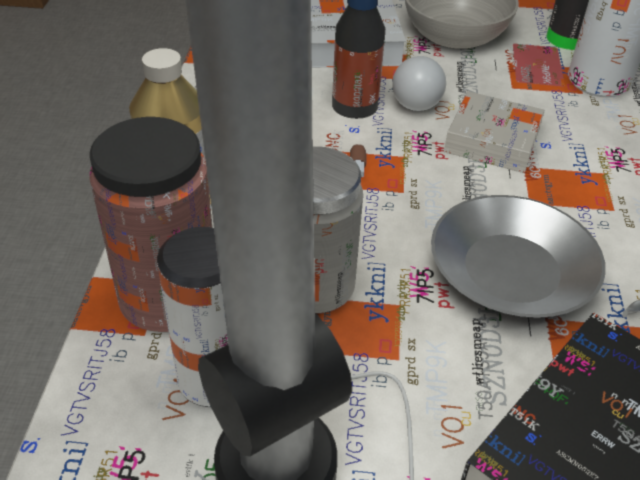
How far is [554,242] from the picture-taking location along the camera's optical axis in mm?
671

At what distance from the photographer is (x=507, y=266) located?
654 mm

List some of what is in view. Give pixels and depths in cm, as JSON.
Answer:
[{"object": "bowl", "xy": [461, 15], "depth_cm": 96.4}, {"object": "card", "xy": [537, 65], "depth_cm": 89.7}]

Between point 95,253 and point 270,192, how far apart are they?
1322 mm

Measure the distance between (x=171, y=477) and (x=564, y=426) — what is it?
0.870 ft

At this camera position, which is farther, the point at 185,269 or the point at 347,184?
the point at 347,184

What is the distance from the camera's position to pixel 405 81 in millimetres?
788

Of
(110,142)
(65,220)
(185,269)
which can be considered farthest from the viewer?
(65,220)

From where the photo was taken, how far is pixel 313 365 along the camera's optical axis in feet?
1.349

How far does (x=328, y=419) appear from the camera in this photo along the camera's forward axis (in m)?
0.545

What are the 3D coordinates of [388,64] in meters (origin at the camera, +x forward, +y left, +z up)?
(0.888, -0.079, 0.203)

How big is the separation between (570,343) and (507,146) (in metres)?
0.240

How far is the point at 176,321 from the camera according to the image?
487mm

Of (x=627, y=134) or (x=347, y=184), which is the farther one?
(x=627, y=134)

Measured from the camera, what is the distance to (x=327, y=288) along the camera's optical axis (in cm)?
59.0

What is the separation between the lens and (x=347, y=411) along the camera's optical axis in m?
0.551

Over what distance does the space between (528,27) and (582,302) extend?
1.587 ft

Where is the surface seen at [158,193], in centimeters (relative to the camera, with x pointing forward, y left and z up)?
(50.0, 10.5, 3.0)
